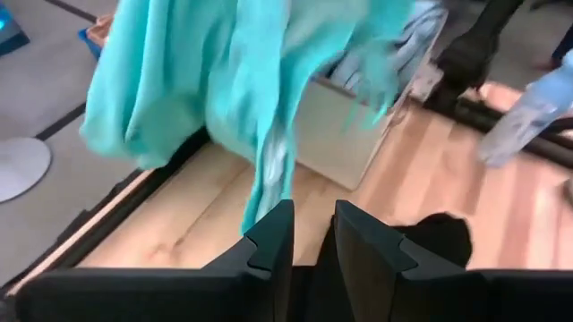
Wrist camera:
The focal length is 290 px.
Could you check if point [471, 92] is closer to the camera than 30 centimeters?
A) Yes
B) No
B)
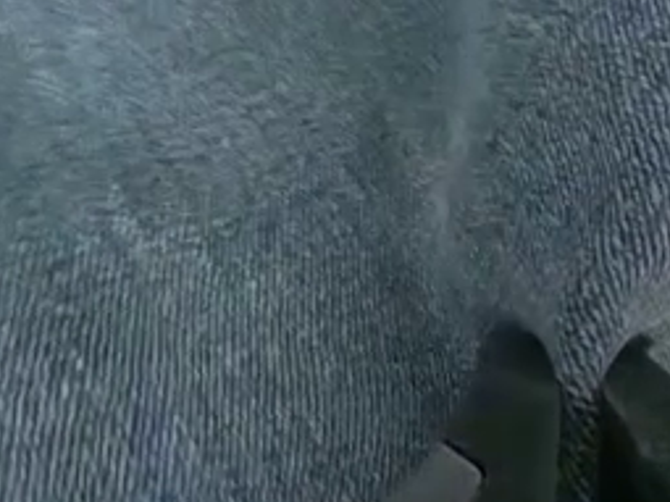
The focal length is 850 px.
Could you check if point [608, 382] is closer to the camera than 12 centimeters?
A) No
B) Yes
B)
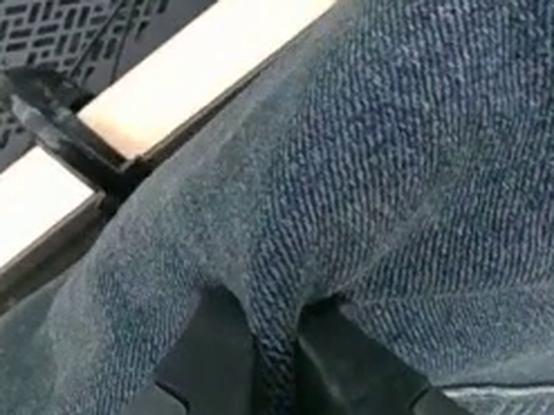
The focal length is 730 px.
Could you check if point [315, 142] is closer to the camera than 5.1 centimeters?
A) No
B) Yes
A)
